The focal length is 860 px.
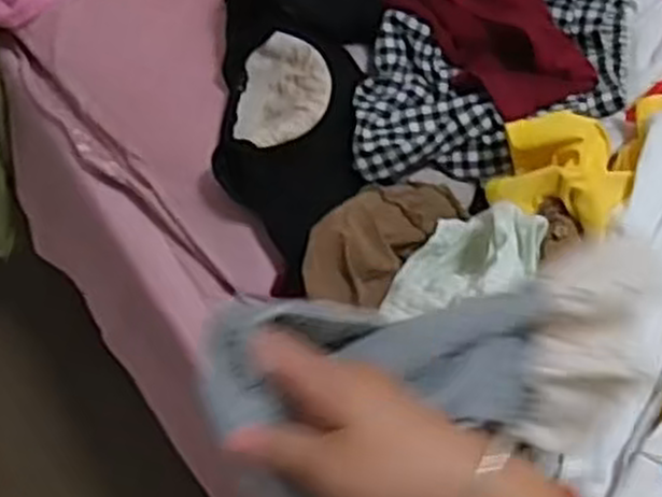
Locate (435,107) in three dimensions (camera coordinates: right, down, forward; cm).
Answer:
(9.3, -12.6, 76.0)

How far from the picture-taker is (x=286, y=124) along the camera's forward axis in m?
0.753

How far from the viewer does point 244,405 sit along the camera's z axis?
0.400m

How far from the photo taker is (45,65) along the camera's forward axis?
0.905 metres

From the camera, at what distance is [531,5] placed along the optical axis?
2.451ft

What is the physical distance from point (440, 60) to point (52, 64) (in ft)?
1.318

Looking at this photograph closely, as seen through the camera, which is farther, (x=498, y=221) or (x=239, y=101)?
(x=239, y=101)

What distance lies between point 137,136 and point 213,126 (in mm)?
79

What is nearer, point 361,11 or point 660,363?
point 660,363

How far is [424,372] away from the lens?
470mm

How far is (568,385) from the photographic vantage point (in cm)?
48.4

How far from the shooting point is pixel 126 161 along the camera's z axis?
33.81 inches

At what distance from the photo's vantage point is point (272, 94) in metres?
0.800

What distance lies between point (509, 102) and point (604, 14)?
5.60 inches

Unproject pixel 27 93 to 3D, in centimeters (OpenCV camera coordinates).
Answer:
(-31.2, -16.4, 93.1)

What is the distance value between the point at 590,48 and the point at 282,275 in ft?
1.155

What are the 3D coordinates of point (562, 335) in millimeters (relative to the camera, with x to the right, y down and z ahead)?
(135, 50, 499)

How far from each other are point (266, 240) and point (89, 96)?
0.841ft

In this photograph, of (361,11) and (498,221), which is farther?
(361,11)

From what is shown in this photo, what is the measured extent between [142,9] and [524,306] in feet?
1.963

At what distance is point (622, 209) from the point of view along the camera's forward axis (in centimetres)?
67.6
